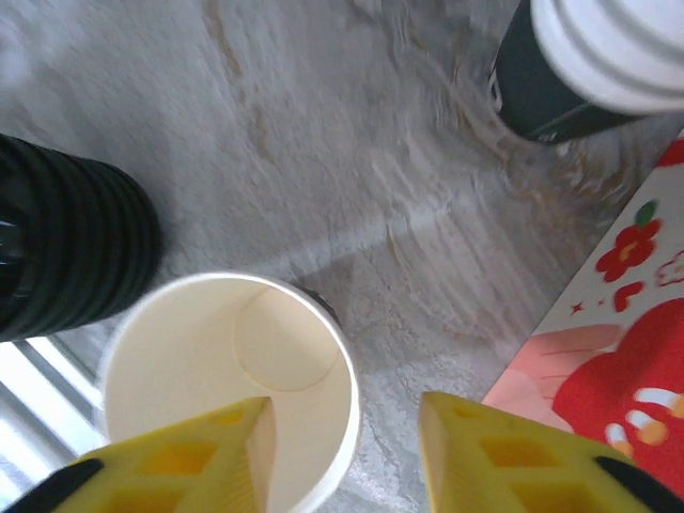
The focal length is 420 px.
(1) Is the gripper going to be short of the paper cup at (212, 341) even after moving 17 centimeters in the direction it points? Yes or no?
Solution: No.
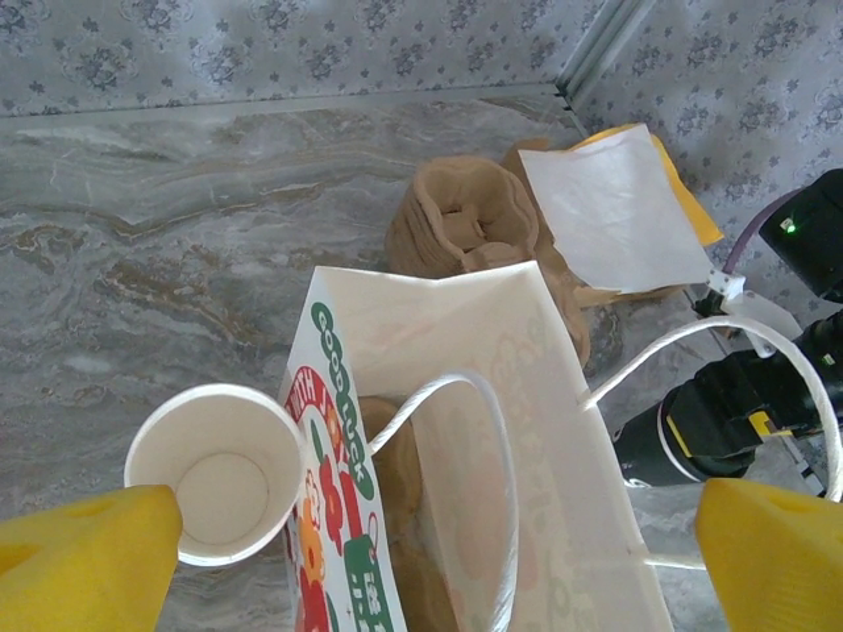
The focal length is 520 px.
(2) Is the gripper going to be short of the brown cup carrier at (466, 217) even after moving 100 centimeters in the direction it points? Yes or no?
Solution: No.
